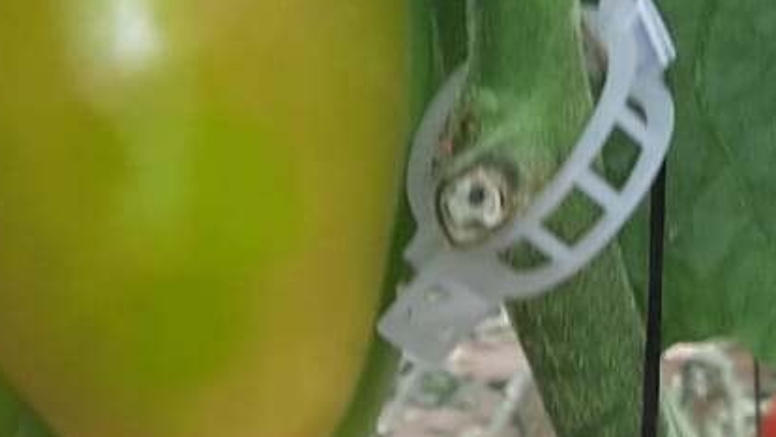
The direct distance between the white plastic clip on stem at pixel (x=572, y=186) and the spot at (x=580, y=30) works out to 1.5 centimeters.
From the lens, the spot at (x=2, y=81) is about 23.0 centimeters away.
Seen from the camera, the white plastic clip on stem at pixel (x=572, y=186) lies at a depth of 24.2 centimeters.
From the lens, the spot at (x=173, y=201) is about 23.0 centimeters away.
